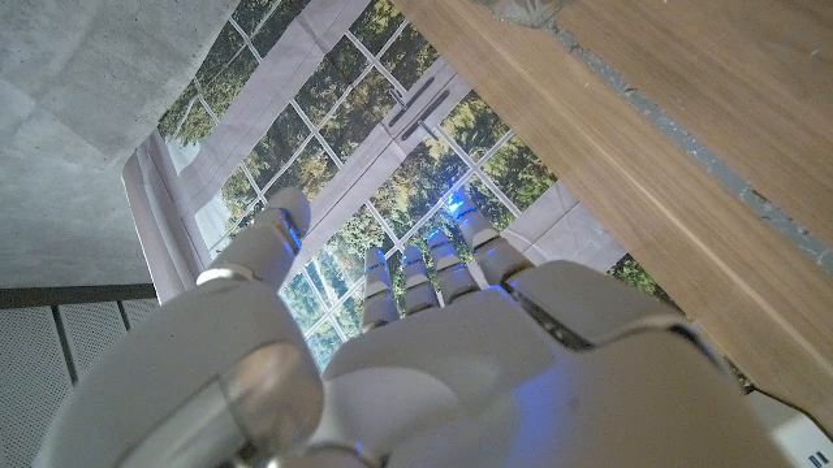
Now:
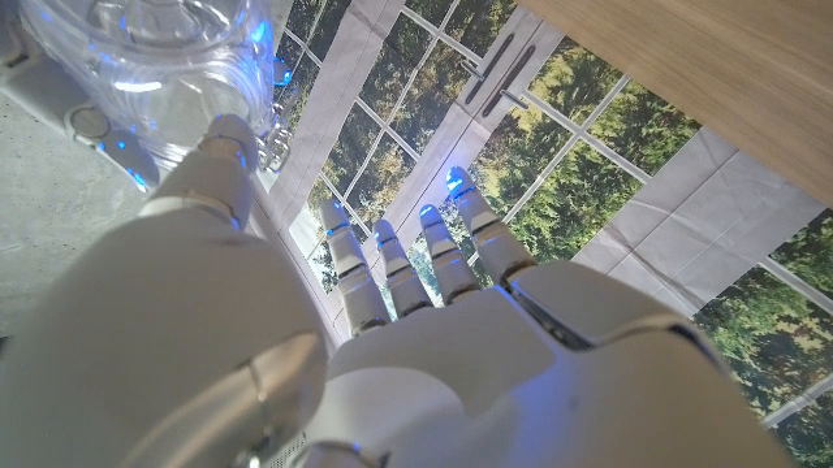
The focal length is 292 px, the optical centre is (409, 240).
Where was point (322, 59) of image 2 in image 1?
[263, 55]
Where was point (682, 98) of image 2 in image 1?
[546, 156]
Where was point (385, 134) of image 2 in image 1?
[314, 138]
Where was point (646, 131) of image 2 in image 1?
[521, 176]
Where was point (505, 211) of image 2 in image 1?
[410, 225]
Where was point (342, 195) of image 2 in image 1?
[261, 189]
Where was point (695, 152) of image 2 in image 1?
[552, 198]
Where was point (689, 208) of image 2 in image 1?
[545, 241]
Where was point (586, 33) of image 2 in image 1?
[486, 92]
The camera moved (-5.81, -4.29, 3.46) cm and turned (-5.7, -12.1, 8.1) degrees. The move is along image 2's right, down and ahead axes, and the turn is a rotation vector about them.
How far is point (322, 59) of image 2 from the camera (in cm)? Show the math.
Same point in image 1: (263, 55)
Lens distortion: small, but non-square pixels can throw off triangulation
Estimated depth ≈ 75.5 cm
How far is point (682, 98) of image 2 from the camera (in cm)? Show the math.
Same point in image 1: (546, 156)
Lens distortion: small, but non-square pixels can throw off triangulation
Estimated depth ≈ 37.2 cm
